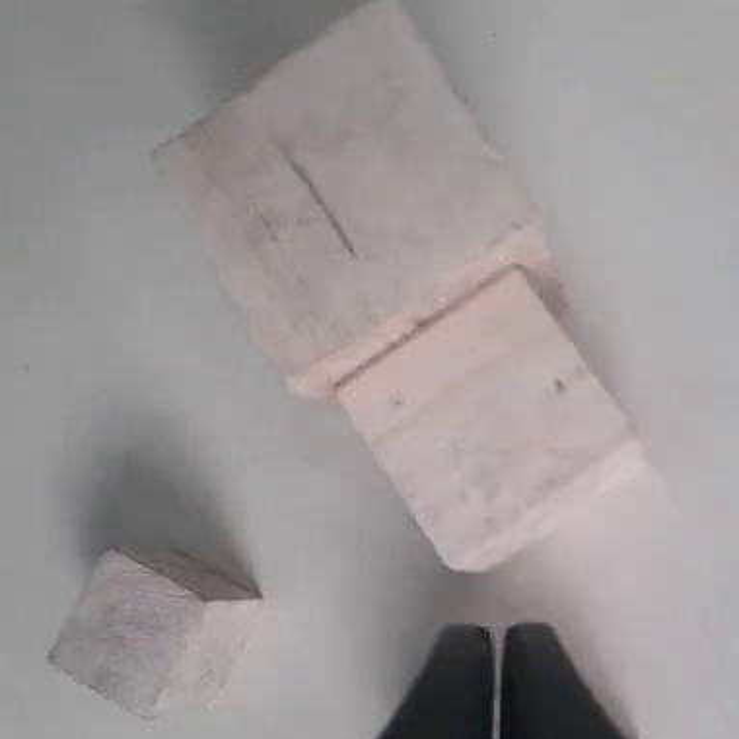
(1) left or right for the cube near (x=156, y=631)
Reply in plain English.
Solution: Left, judging by the image.
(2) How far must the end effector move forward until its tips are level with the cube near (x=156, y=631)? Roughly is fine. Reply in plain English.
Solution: Approximately 14 cm.
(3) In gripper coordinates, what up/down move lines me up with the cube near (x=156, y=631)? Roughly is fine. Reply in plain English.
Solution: Move 8 cm down.
